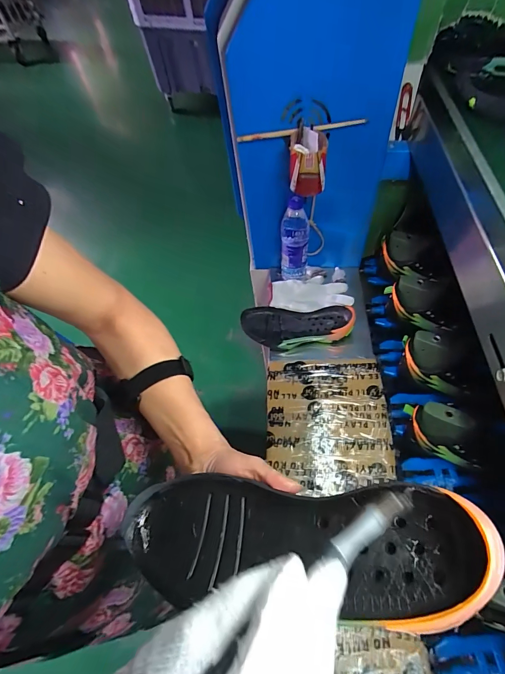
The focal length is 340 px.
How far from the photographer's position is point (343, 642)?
1.503 ft

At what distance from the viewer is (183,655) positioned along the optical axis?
16.8 centimetres

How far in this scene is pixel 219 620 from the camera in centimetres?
17.2

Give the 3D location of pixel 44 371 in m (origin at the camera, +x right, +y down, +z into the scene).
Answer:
(-0.135, 0.025, 0.259)

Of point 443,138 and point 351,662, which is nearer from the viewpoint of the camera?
point 351,662

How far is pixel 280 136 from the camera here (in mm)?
623

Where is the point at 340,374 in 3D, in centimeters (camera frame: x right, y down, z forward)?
(20.3, 8.3, 69.5)

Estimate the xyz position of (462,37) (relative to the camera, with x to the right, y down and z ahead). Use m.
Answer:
(0.399, -0.552, 0.586)

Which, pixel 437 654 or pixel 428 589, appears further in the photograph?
pixel 437 654

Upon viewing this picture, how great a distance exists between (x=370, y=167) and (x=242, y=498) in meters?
0.662

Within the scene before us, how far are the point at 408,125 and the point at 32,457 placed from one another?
0.734 meters

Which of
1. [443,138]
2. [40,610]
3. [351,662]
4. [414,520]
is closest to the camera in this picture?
[414,520]

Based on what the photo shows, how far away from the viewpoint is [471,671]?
43.1 centimetres

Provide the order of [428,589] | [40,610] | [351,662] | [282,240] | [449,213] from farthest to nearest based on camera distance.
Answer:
1. [282,240]
2. [449,213]
3. [351,662]
4. [40,610]
5. [428,589]

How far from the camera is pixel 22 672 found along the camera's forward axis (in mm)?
458

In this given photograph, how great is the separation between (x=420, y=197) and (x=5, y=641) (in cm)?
87.3

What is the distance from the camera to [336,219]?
2.513ft

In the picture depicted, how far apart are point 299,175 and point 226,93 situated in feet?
0.633

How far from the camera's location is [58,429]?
25.5cm

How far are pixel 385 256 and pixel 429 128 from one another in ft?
0.975

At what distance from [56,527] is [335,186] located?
71.5 cm

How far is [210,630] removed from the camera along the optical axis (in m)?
0.171

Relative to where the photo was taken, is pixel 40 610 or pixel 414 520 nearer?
pixel 414 520
